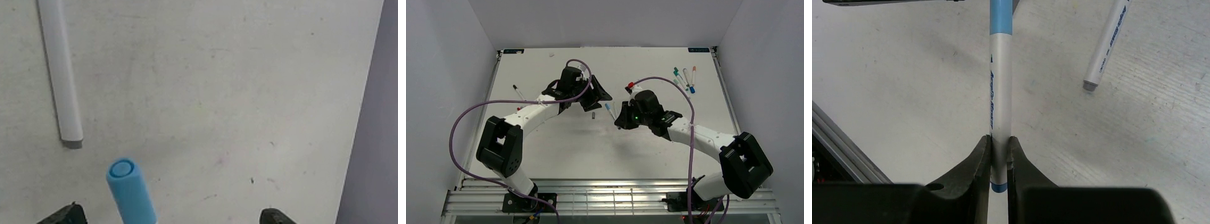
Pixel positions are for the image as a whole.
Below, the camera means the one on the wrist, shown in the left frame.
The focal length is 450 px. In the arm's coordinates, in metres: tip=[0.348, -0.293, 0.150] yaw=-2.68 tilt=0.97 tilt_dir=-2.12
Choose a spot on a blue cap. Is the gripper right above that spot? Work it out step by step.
Blue cap: at (125, 194)
Spot straight below the gripper: (122, 195)
Offset right in the image ≈ 0.001 m
Offset up in the image ≈ 0.000 m
Image right, in the arm's axes = (cos(yaw), sin(yaw)) = (cos(-2.68), sin(-2.68)) = (-0.895, -0.445)
Image up, in the arm's axes = (-sin(yaw), cos(yaw)) = (0.445, -0.895)
Move = offset right × image right + offset up × image up = 0.001 × (-0.895, -0.445) + 0.000 × (0.445, -0.895) = (-0.001, 0.000) m
Target = tip + move = (0.348, -0.293) + (-0.001, 0.000) = (0.347, -0.293) m
Distance to move = √((-0.001)² + 0.000²) = 0.001 m
Lined up (within 0.02 m)? 0.001 < 0.02, so yes
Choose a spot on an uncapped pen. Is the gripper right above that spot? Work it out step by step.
Uncapped pen: at (58, 60)
Spot straight below the gripper: (122, 195)
Offset right in the image ≈ 0.048 m, after correcting for the viewing angle (in raw pixels, the point is left of the landing spot)
Offset up in the image ≈ 0.030 m
Image right, in the arm's axes = (cos(yaw), sin(yaw)) = (cos(-2.68), sin(-2.68)) = (-0.895, -0.445)
Image up, in the arm's axes = (-sin(yaw), cos(yaw)) = (0.445, -0.895)
Move = offset right × image right + offset up × image up = 0.048 × (-0.895, -0.445) + 0.030 × (0.445, -0.895) = (-0.030, -0.048) m
Target = tip + move = (0.348, -0.293) + (-0.030, -0.048) = (0.318, -0.341) m
Distance to move = √((-0.030)² + (-0.048)²) = 0.057 m
Lined up (within 0.02 m)? 0.057 ≥ 0.02, so no
